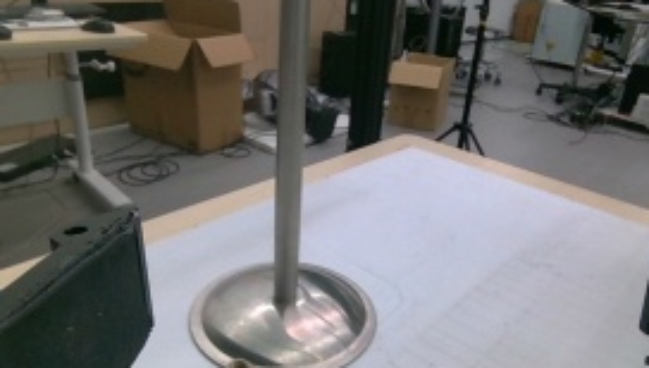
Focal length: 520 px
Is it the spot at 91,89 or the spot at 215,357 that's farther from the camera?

The spot at 91,89

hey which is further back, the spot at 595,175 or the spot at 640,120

The spot at 640,120

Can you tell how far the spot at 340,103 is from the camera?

About 10.5 ft

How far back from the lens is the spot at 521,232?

About 1.9 ft

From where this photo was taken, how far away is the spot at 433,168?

About 2.4 ft

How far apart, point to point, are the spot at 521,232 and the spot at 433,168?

About 0.6 ft

